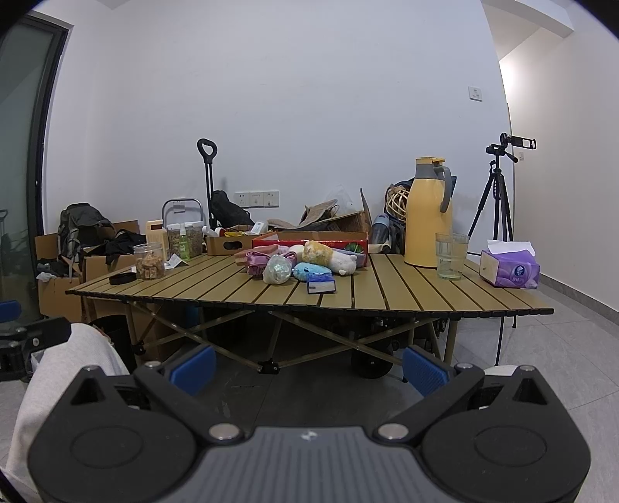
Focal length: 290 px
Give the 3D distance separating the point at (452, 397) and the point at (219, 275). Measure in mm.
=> That's roughly 706 mm.
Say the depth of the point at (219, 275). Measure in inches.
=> Roughly 28.2 in.
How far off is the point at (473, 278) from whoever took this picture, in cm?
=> It's 63.5 cm away.
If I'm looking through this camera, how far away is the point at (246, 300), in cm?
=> 52.5 cm, roughly.
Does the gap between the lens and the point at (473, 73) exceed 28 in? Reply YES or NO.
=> YES.
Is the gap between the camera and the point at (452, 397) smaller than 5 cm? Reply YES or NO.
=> NO.
